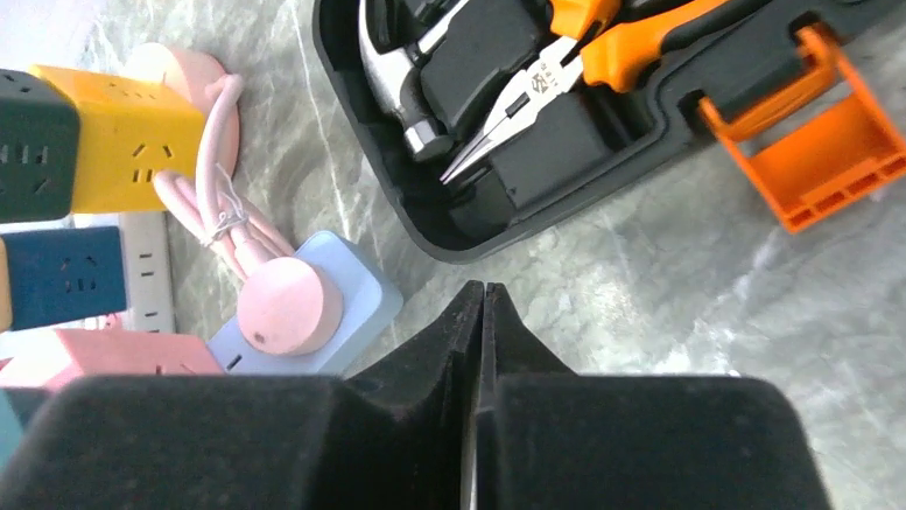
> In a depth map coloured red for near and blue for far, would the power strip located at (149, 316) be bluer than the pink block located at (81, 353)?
yes
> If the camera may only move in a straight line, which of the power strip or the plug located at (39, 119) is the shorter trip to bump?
the plug
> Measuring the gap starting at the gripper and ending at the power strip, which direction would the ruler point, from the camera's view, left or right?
left
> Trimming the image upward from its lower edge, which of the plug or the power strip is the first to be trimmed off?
the power strip
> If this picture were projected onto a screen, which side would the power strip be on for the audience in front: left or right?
left
